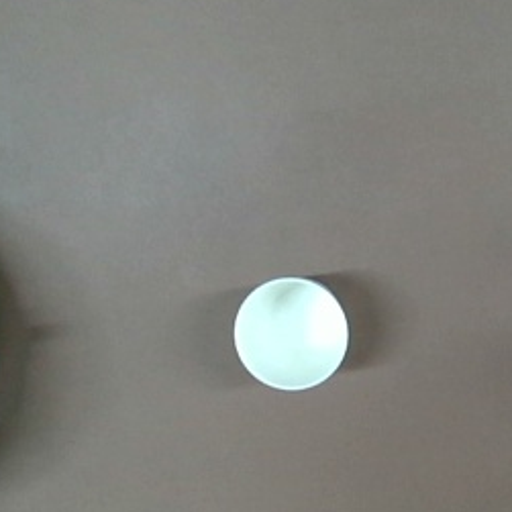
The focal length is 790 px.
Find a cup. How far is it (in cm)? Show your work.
Position in the image: (290, 327)
Endpoints: (235, 334), (347, 334)
Size in the image = 347 − 235 = 112 px
True size ≈ 7.8 cm
Depth = focal length × true size / size in the image = 790 × 7.8 / 112 = 55.0 cm
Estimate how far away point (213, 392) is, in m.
0.627
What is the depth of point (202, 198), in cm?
60.4
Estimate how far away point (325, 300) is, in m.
0.535
